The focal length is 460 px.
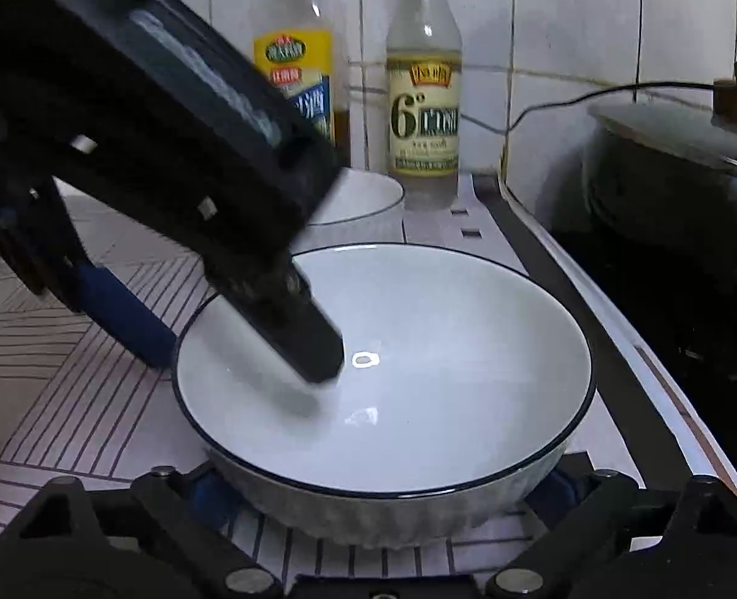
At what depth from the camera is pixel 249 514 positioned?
5.25 inches

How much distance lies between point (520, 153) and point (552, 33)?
0.461 feet

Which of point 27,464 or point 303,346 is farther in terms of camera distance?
point 27,464

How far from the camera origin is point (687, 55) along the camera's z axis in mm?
375

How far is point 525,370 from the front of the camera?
13.1cm

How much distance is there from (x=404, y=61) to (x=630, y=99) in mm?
273

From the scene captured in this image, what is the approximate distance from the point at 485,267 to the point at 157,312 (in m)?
0.199

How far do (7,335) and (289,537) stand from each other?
258mm

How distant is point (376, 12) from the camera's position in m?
0.382

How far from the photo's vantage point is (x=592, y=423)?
0.169 metres

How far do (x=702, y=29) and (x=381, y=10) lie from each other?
0.375 meters

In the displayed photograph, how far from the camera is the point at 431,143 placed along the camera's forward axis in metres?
0.363

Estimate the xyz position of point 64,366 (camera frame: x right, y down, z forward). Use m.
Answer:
(-0.170, 0.032, 0.211)

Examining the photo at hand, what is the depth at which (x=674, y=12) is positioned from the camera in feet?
1.149

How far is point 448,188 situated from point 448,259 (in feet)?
0.834

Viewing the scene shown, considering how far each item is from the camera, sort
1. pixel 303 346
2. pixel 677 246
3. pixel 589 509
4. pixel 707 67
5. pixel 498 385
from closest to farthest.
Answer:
pixel 589 509, pixel 303 346, pixel 498 385, pixel 677 246, pixel 707 67

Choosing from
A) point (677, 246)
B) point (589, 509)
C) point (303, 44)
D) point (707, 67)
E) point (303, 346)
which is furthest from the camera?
point (707, 67)

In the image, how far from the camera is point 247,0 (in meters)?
0.371

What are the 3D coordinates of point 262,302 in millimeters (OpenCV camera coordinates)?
(-24, 0, 102)

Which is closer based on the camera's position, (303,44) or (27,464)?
(27,464)

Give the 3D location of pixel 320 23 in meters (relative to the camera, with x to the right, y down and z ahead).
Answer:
(-0.041, -0.231, 0.328)

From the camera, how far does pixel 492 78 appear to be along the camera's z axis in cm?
41.5

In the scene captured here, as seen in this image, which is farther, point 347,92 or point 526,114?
point 526,114
